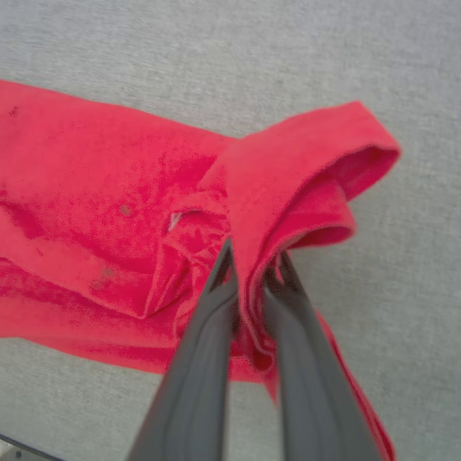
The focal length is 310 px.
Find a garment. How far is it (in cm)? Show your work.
Pixel: (44, 210)
Opposite edges: (95, 359), (119, 106)
Apparent size = √((119 - 95)² + (359 - 106)²) = 254 px
Actual size ≈ 13.8 cm
Depth = focal length × actual size / apparent size = 310 × 13.8 / 254 = 16.8 cm
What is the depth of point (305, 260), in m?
0.156
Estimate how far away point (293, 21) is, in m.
0.178
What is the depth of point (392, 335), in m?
0.149
